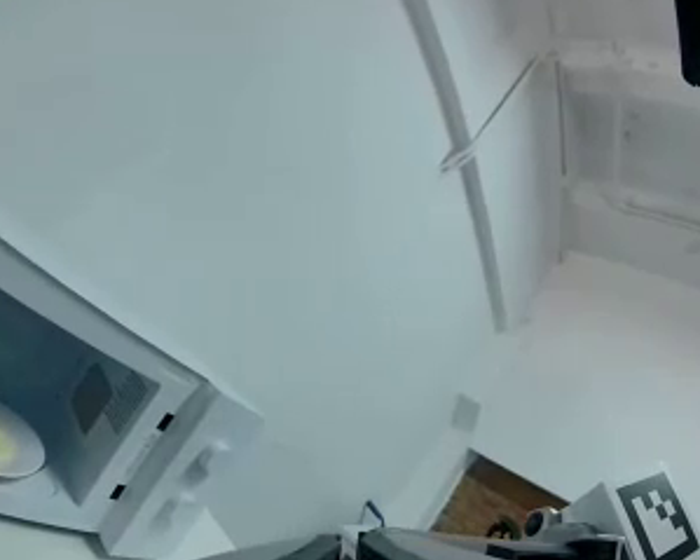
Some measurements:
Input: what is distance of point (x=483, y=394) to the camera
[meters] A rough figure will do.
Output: It's about 1.89 m away.
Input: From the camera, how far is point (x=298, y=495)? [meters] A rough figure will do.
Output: Estimated at 1.12 m.
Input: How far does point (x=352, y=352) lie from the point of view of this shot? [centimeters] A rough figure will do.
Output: 116 cm from the camera.
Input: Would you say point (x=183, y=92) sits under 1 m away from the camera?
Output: yes
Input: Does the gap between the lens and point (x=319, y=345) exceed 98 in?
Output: no
